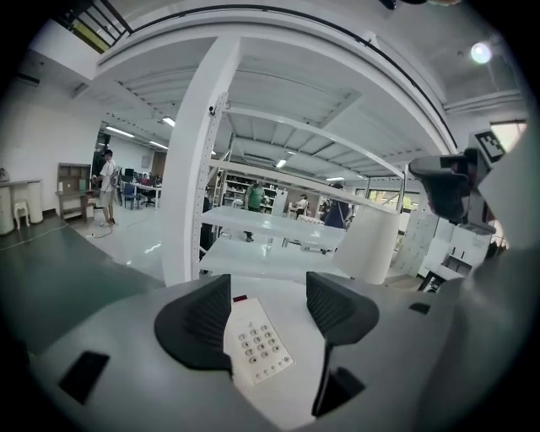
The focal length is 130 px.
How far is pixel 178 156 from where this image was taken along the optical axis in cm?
69.2

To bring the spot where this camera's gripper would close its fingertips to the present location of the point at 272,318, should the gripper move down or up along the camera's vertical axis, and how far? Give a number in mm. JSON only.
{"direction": "down", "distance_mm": 253}

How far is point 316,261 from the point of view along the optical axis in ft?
4.607

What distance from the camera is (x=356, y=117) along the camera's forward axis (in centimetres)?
156.8

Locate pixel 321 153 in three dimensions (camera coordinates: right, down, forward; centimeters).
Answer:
(57.8, -66.7, 127.1)

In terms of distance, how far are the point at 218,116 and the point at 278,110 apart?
72.16 inches

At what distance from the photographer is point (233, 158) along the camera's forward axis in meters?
4.841

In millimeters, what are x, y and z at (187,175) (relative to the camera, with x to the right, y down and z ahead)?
(-522, -249, 725)

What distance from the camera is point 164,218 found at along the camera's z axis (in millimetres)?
764

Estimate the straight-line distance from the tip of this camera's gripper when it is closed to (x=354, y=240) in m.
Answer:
0.268

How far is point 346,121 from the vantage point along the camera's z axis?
5.850 feet

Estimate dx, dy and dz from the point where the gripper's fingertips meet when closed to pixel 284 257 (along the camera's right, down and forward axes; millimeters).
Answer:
(172, 442, 1261)

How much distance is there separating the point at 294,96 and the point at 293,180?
67.47 inches

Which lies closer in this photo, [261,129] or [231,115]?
[231,115]

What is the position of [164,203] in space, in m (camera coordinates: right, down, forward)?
(-0.722, -0.068, 0.743)

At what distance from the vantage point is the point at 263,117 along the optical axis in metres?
0.784

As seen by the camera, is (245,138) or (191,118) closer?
(191,118)

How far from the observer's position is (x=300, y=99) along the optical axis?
156.2 cm

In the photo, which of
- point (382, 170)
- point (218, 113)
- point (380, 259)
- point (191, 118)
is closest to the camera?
point (380, 259)

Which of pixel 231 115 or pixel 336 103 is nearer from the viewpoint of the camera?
pixel 231 115

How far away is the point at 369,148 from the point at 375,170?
193.8cm

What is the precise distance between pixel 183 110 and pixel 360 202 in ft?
5.177

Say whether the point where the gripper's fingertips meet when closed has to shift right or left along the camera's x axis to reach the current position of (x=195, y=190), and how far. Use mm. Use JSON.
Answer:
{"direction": "left", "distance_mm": 537}

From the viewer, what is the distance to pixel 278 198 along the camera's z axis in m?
5.613

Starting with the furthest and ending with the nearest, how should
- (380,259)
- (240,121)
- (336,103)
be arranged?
(336,103) → (240,121) → (380,259)

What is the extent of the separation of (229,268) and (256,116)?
1.224 m

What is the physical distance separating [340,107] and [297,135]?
1269 millimetres
